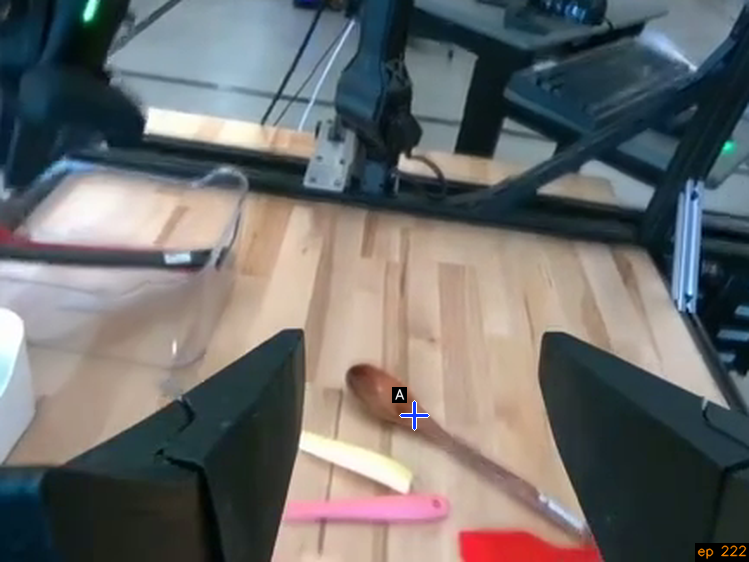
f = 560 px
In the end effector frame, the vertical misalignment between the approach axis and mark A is 9 inches down.
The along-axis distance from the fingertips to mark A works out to 11 inches.
